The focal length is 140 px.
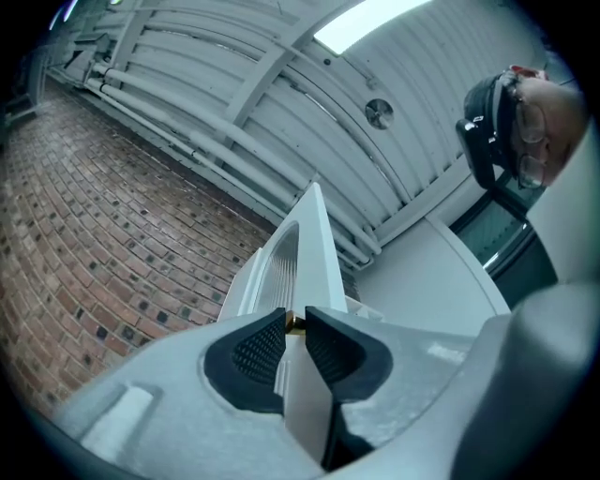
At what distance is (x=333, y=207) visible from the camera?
1.04 meters

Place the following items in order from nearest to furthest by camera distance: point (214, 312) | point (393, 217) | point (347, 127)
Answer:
point (214, 312), point (347, 127), point (393, 217)

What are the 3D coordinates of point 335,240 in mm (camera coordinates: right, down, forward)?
(338, 24, 1219)

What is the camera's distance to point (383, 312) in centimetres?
114.4

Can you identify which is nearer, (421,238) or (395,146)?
(395,146)

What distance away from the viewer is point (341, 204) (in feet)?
4.81

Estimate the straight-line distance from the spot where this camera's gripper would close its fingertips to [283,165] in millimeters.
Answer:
943

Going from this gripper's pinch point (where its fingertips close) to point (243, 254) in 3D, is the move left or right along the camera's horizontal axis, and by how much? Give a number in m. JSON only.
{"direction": "left", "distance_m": 0.326}

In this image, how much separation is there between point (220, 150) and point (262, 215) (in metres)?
0.59

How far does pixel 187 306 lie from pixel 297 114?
1.47 m

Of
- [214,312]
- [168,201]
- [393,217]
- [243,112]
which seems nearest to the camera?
[214,312]

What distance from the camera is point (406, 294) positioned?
1059 millimetres

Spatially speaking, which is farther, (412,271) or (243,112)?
(412,271)

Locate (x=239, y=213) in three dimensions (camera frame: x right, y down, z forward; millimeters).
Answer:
(-425, -183, 1011)

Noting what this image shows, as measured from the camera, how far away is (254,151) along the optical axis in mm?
817

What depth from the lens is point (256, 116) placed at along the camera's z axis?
97.6 cm

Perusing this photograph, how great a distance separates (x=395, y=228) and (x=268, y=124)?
1.62 metres

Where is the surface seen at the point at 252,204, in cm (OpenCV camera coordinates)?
(-36.6, -27.5, 114.1)

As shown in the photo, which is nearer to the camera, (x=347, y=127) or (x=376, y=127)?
(x=376, y=127)

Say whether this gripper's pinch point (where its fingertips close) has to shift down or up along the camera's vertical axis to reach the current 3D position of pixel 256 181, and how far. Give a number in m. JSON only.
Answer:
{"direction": "up", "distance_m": 0.447}

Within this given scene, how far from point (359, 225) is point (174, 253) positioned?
1721 millimetres

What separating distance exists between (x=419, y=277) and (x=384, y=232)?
2.007 ft

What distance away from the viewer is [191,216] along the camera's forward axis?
2.339 feet

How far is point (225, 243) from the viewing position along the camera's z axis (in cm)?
77.7

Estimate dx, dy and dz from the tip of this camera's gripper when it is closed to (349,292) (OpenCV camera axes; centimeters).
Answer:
(53.5, 50.8, 125.4)

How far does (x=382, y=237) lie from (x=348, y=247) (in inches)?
21.54

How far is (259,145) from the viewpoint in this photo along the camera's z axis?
2.650ft
